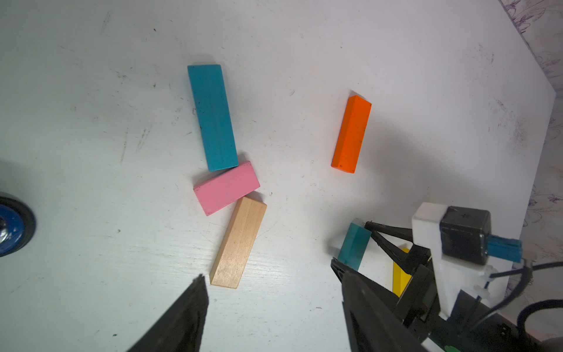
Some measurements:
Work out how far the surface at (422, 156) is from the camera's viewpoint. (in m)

0.324

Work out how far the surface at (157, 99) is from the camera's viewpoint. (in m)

0.176

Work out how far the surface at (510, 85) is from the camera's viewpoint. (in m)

0.425

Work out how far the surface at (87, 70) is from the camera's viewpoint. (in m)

0.156

